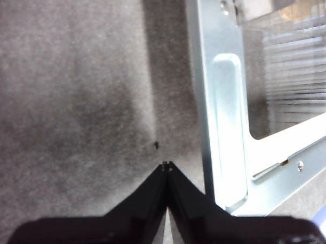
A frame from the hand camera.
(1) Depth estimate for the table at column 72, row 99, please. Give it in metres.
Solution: About 0.113 metres.
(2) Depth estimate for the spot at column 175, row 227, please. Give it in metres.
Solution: About 0.099 metres.
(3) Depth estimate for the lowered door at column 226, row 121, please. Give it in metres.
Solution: About 0.115 metres.
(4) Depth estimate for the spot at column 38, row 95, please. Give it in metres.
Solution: About 0.104 metres.
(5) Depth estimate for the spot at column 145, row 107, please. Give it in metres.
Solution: About 0.138 metres.
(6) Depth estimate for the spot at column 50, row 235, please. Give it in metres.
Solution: About 0.053 metres.
